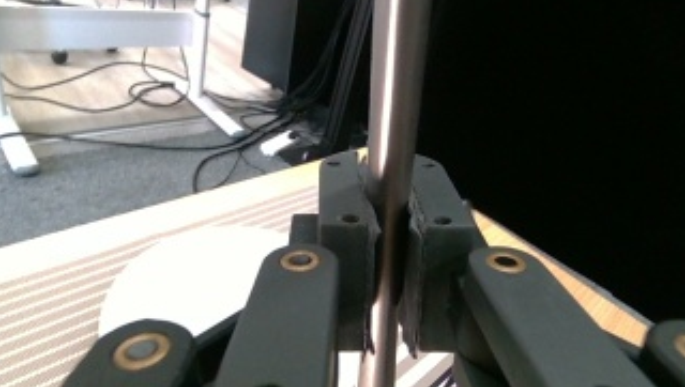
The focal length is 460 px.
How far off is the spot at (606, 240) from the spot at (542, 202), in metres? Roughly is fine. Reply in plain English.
Taking depth into account, the spot at (542, 202) and the spot at (606, 240) are 0.2 m apart.
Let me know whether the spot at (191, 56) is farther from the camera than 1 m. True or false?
true
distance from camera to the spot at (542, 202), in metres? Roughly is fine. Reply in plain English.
The camera is separated from the spot at (542, 202) by 1.2 m.
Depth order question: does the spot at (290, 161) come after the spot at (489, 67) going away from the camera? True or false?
true
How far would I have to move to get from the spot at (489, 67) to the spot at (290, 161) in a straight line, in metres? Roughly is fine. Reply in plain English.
The spot at (489, 67) and the spot at (290, 161) are 0.9 m apart.
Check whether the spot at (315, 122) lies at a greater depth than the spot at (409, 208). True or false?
true
